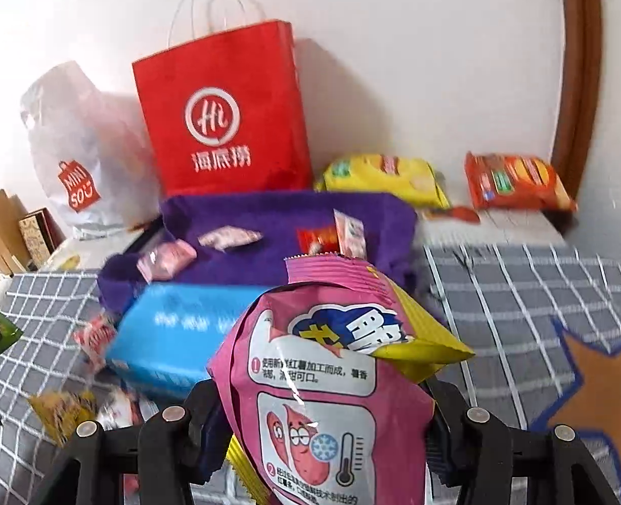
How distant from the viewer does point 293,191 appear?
0.42 meters

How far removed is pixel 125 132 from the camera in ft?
1.40

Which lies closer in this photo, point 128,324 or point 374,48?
point 128,324

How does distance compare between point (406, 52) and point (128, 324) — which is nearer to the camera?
point (128, 324)

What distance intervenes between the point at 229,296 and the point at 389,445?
0.602ft

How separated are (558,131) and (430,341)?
585mm

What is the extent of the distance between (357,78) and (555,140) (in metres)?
0.38

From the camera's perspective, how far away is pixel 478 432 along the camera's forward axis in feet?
0.20

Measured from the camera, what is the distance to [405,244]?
0.30m

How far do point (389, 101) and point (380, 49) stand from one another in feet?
0.29

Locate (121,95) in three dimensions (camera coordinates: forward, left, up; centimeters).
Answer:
(46.6, 36.8, 30.9)

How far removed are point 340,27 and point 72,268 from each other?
0.55 meters

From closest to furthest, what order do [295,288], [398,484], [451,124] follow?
[398,484]
[295,288]
[451,124]

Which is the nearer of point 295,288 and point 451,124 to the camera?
point 295,288

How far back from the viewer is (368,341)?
0.07m

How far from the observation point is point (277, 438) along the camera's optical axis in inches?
2.46

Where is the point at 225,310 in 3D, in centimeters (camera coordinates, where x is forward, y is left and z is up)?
(21.4, 6.1, -4.1)

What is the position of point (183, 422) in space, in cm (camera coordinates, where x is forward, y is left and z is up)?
(6.9, 3.4, -4.4)

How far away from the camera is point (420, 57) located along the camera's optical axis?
0.40 metres

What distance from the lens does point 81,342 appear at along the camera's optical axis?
0.826 feet

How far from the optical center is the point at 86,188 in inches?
16.46

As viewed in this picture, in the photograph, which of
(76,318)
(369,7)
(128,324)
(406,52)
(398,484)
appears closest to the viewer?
(398,484)

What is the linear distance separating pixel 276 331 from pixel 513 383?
8.43 inches
